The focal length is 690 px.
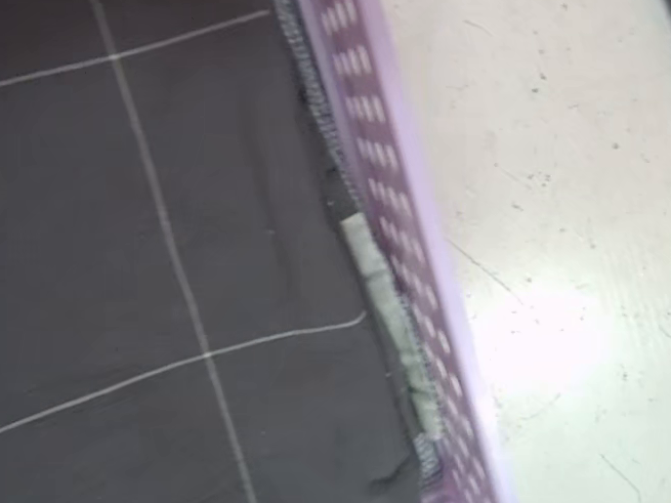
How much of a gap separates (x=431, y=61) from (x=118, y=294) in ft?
0.464

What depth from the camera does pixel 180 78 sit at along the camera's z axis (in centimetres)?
22.0

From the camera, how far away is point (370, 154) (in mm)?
236

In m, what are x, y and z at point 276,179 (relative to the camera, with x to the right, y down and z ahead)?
(-0.018, -0.023, 0.228)

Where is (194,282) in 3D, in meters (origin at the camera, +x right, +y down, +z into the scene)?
(-0.045, 0.008, 0.233)

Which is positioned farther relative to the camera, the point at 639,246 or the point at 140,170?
the point at 639,246

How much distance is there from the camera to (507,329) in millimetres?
295

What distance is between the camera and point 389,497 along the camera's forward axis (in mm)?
259

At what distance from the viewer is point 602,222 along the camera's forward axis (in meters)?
0.290

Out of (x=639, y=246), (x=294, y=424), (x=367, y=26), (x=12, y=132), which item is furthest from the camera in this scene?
(x=639, y=246)

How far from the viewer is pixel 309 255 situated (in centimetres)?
23.5

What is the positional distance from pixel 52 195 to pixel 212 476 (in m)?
0.104

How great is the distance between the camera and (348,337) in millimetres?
241

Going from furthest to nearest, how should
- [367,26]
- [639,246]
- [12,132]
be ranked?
[639,246]
[12,132]
[367,26]

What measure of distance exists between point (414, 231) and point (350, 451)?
8.5cm

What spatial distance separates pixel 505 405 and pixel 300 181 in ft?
0.463

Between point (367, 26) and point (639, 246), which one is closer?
point (367, 26)

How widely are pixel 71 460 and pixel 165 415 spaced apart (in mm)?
32

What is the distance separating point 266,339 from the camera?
239mm

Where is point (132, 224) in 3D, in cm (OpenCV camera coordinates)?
(-6.4, -0.9, 22.8)

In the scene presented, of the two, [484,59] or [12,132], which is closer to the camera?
[12,132]

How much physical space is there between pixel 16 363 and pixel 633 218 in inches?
9.57

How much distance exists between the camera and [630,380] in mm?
308
